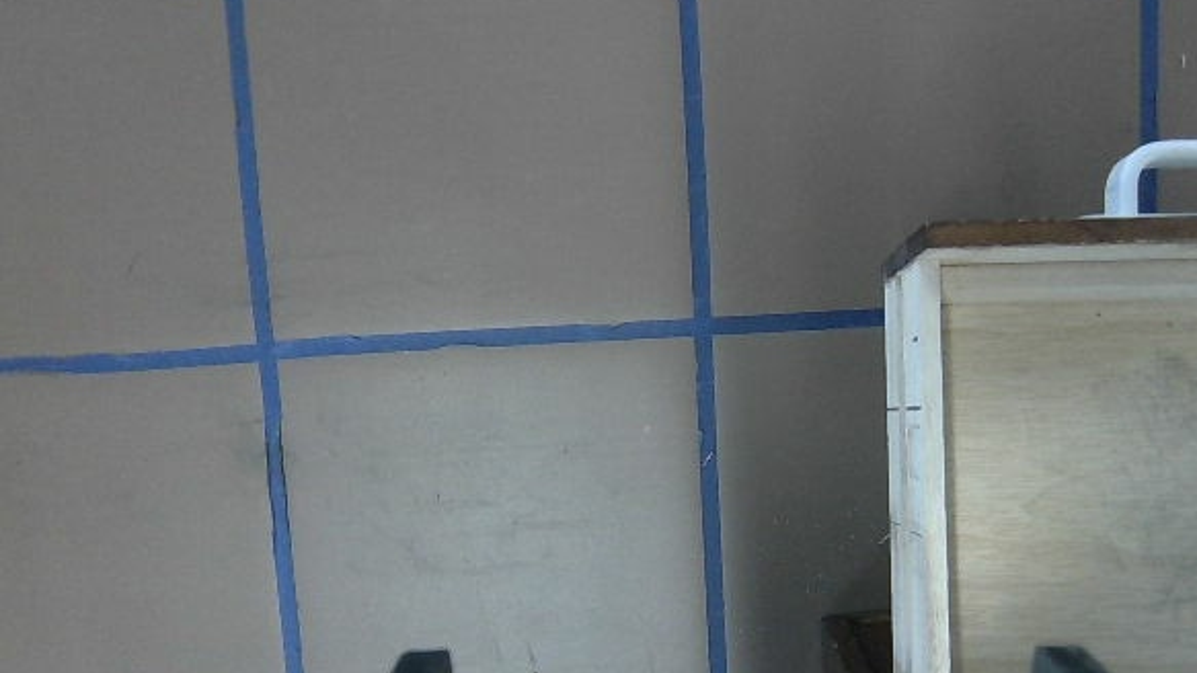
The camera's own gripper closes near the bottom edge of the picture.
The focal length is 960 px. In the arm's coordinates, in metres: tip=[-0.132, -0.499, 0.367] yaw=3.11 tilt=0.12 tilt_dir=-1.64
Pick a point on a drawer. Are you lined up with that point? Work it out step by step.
Drawer: pixel (1089, 511)
Going straight down, the gripper lands at: (707, 437)
Error right in the picture ~ 0.160 m
Error up in the picture ~ -0.021 m
Picture right, in the arm's axes = (cos(yaw), sin(yaw)) = (cos(3.11), sin(3.11)) = (-1.000, 0.032)
Picture up, in the arm's axes = (-sin(yaw), cos(yaw)) = (-0.032, -1.000)
Move = error right * picture right + error up * picture up = 0.160 * (-1.000, 0.032) + (-0.021) * (-0.032, -1.000) = (-0.159, 0.026) m
Target = tip + move = (-0.132, -0.499) + (-0.159, 0.026) = (-0.291, -0.473) m
Length of the move = sqrt((-0.159)**2 + 0.026**2) = 0.161 m
Lined up (within 0.02 m)? 0.161 >= 0.02, so no
